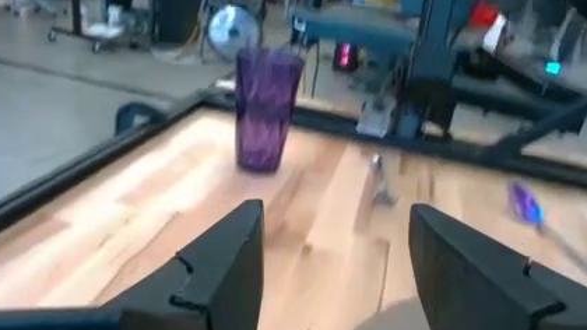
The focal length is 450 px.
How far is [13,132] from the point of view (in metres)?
2.195

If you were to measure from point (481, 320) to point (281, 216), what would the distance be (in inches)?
14.87

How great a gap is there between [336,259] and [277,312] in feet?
0.265

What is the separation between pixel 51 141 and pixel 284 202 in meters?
2.039

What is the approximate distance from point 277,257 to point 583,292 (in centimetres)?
34.0

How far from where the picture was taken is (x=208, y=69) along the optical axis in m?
3.172

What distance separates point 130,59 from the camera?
10.542 feet

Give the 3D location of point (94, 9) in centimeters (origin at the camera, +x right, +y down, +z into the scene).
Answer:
(-171.6, -134.4, 384.5)

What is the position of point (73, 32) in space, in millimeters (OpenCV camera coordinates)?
(-1726, -1037, 3510)

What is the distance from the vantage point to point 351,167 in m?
0.546

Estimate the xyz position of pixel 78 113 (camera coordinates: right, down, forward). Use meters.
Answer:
(-1.150, -0.275, 2.425)

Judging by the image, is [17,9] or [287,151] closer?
[287,151]

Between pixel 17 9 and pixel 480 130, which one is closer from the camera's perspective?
pixel 480 130

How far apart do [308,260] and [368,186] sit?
0.482ft

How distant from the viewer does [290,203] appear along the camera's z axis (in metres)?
0.469

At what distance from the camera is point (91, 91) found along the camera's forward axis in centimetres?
268.7

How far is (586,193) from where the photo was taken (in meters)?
0.548

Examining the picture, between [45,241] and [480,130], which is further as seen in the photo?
[480,130]

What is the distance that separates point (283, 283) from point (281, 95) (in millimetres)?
216

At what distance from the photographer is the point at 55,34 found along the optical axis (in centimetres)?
350.9

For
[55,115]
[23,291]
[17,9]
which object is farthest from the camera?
[17,9]

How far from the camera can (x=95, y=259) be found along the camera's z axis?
37.2 centimetres

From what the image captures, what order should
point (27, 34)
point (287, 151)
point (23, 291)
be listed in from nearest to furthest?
point (23, 291) → point (287, 151) → point (27, 34)
